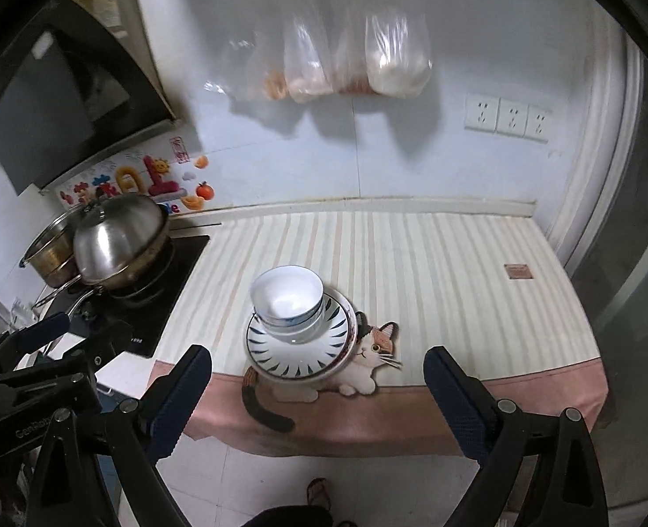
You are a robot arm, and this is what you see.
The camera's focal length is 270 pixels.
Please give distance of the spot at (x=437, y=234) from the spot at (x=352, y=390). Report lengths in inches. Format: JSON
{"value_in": 16.9}
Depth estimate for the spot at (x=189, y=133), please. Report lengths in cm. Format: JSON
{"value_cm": 57.3}
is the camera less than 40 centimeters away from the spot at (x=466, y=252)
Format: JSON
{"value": false}
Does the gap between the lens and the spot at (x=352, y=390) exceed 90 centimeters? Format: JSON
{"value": false}
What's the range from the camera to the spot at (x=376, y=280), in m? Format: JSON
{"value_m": 0.553}
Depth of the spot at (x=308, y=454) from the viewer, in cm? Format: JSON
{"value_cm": 41.4}
